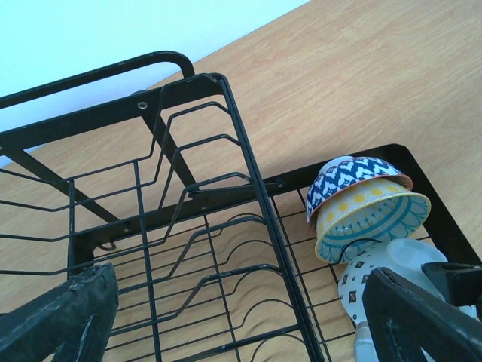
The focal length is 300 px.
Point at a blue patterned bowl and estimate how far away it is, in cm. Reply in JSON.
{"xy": [345, 171], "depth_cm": 28.9}
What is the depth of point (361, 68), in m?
0.493
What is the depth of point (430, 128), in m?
0.429
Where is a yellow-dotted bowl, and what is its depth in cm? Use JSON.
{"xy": [377, 209], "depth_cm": 34.5}
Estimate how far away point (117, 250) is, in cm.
38.7
